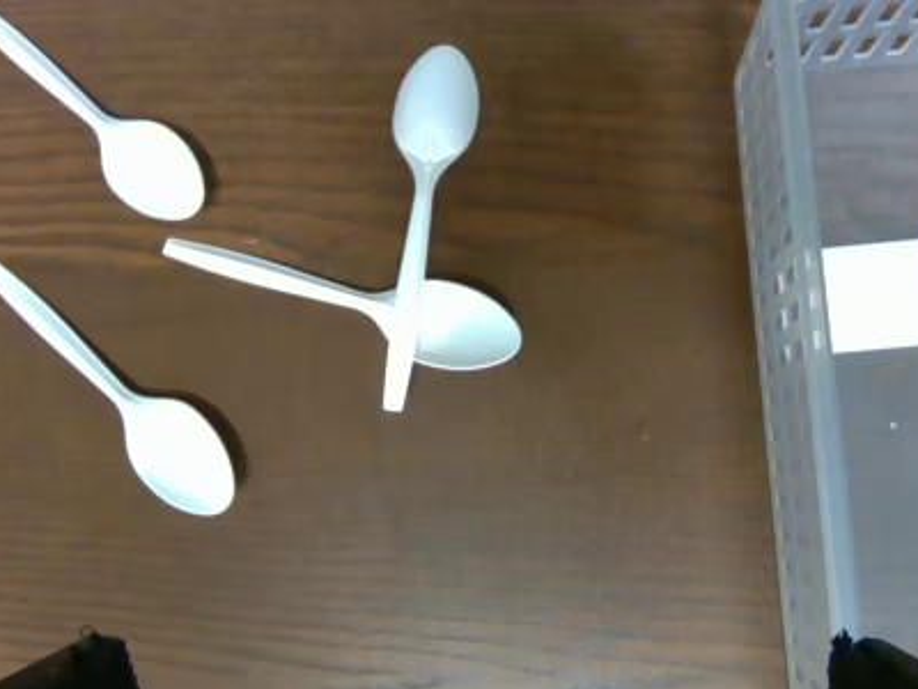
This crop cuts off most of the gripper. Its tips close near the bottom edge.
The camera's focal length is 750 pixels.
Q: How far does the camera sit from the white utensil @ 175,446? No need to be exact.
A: 32 centimetres
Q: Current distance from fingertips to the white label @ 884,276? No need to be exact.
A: 29 centimetres
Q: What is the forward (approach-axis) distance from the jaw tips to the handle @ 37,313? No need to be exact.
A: 25 centimetres
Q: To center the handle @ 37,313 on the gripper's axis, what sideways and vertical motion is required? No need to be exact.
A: left by 20 centimetres; down by 4 centimetres
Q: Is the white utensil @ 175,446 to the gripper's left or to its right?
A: left
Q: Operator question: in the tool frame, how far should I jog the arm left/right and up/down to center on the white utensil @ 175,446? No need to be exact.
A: left by 13 centimetres; down by 8 centimetres
